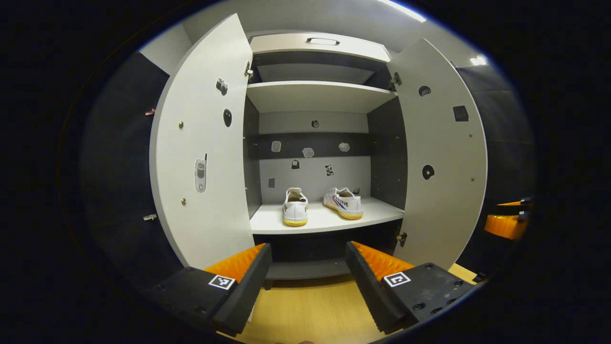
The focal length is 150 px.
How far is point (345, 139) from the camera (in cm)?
63.0
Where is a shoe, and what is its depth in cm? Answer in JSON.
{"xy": [291, 218], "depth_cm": 37.7}
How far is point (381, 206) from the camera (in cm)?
48.2
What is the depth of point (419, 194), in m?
0.32
